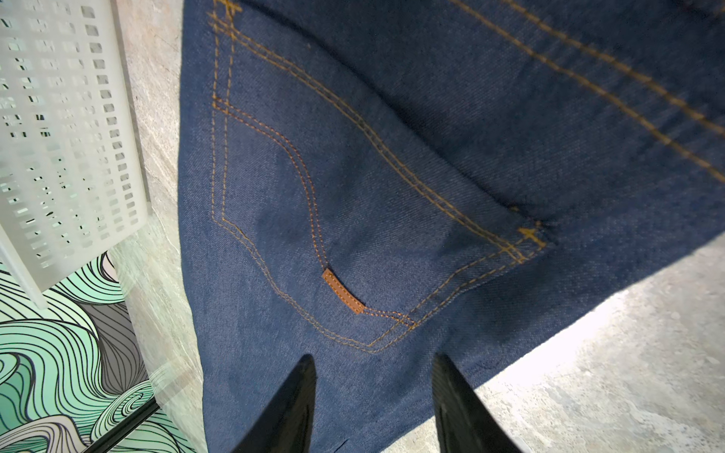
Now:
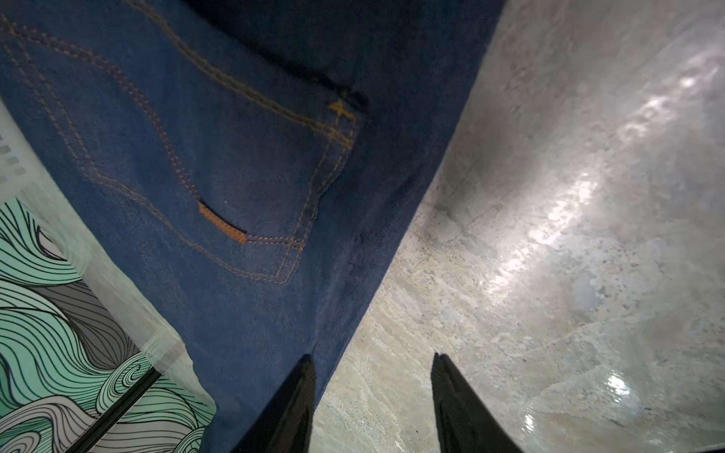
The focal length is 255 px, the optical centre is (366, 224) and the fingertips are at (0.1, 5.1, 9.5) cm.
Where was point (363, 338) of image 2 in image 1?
[416, 440]
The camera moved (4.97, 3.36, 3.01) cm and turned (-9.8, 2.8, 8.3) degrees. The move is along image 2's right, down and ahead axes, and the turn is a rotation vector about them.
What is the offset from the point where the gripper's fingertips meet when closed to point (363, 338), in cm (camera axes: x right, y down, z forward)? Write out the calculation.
Same point in image 1: (416, 440)
Lens distortion: small
With the camera's turn undone = (416, 440) rotated by (9.8, -2.8, -8.3) degrees = (422, 365)
Disparity in x = 422 - 363 = 59 px
Pixels from centre = 422 - 366 = 56 px
Depth = (focal length × move right - pixels from centre × move ahead) / disparity = (255 × 4.97 - 56 × 3.01) / 59 = (1267.35 - 168.56) / 59 = 1098.79 / 59 = 18.6 cm
Right of the camera ≈ -0.3 cm
Down from the camera ≈ 7.8 cm
From the fingertips = (right, down, depth) - fingertips = (-0.3, 7.8, 18.6) - (0.1, 5.1, 9.5) = (-0.4, 2.7, 9.1) cm
Between the fingers? no
